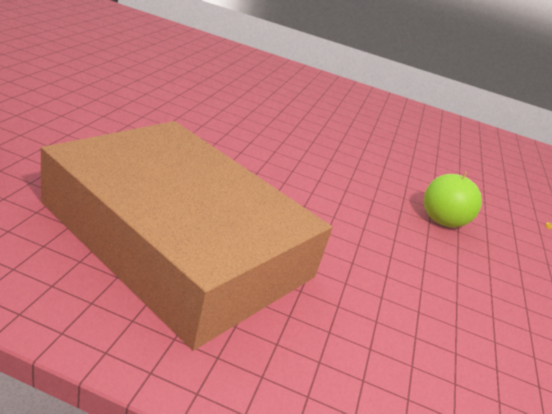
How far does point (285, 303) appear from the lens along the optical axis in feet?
1.662

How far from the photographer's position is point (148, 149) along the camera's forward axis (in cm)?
55.9

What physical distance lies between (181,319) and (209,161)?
0.198 m

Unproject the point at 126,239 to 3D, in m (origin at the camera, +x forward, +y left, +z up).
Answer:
(0.453, 0.130, -0.028)

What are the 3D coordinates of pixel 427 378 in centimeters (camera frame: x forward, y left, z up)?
(46.8, -13.5, -15.3)

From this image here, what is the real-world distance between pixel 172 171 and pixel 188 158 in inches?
1.44

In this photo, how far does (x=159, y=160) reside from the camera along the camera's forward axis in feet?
1.787

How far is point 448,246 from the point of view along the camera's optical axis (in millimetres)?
667

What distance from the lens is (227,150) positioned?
0.746 meters

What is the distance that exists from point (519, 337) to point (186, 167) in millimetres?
389

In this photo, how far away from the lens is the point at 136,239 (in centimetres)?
44.2

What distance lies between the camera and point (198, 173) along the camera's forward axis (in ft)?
1.773

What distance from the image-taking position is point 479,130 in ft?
3.553

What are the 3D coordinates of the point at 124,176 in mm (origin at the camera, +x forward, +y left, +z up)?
(504, 146, 30)

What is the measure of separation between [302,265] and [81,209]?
21.7 centimetres

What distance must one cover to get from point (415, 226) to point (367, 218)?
0.067 meters

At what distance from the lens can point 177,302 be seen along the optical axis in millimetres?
426

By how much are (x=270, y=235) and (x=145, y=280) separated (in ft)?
0.384
